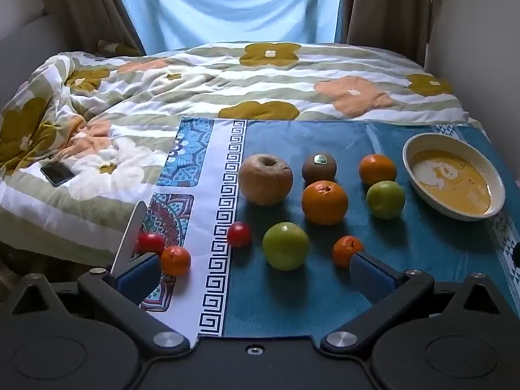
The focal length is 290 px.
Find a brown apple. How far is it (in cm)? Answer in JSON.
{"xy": [265, 179], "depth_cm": 38.0}
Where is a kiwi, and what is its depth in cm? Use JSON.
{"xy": [320, 166], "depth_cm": 42.4}
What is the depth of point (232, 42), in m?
1.410
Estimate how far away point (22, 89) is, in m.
0.782
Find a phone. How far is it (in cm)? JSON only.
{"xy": [55, 172], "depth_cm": 79.6}
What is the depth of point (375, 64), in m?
1.204
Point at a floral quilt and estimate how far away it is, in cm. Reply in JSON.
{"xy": [107, 118], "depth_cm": 101.1}
